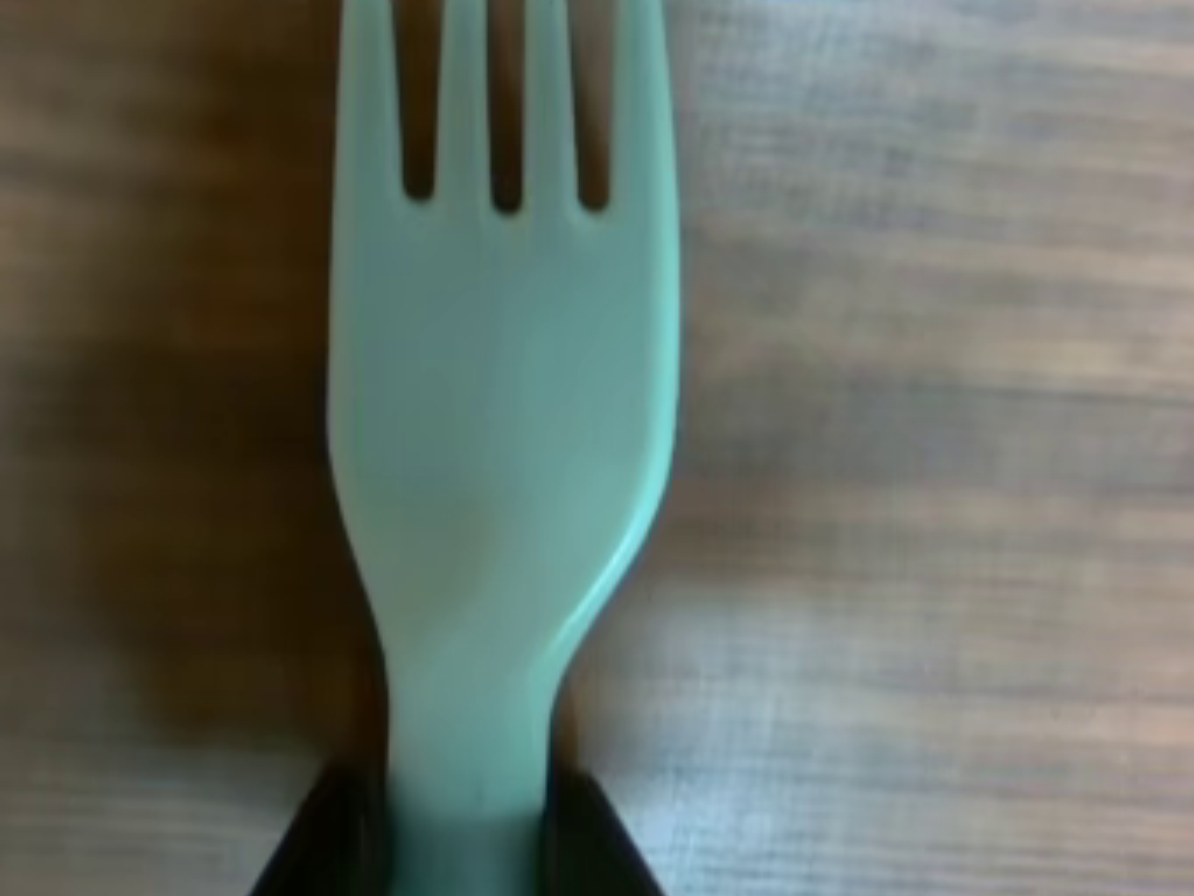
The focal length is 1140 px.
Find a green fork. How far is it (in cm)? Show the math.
Position in the image: (502, 309)
Edges: (330, 428), (670, 428)
Size in the image = 670 - 330 = 340 px
Real size ≈ 2.5 cm
Distance = focal length * real size / size in the image = 1140 * 2.5 / 340 = 8.4 cm
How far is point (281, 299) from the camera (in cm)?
8.6
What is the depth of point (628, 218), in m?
0.080
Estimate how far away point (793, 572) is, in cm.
9.2
